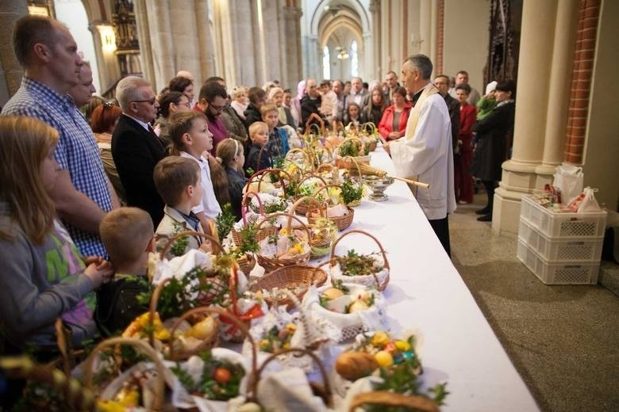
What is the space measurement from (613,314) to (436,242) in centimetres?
197

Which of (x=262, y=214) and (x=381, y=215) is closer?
(x=262, y=214)

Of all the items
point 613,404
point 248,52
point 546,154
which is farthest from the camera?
point 248,52

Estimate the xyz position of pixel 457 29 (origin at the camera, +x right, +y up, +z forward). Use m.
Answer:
(3.41, 4.06, 9.72)

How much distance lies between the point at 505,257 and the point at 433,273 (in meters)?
2.97

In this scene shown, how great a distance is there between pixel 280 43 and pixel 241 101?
1388cm

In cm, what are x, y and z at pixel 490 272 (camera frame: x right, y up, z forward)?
(187, -69, 435)

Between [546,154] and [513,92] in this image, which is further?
[513,92]

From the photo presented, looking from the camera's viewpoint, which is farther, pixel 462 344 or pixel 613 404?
pixel 613 404

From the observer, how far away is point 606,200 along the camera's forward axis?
14.1ft

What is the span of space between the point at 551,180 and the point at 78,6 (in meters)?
20.9

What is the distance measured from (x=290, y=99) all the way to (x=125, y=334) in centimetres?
800

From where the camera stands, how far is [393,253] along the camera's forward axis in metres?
2.46

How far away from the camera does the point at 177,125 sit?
2.89 metres

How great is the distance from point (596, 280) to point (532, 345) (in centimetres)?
139

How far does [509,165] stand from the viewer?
509 cm

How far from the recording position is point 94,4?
1675cm

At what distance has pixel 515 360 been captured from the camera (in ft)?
9.62

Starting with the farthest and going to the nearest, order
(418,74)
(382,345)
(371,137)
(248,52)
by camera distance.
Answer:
1. (248,52)
2. (371,137)
3. (418,74)
4. (382,345)

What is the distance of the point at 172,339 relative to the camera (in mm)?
1284

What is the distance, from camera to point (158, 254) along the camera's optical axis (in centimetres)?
168

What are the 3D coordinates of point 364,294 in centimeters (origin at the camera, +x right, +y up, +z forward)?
(22, -35, 168)

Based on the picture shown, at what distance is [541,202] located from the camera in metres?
4.15
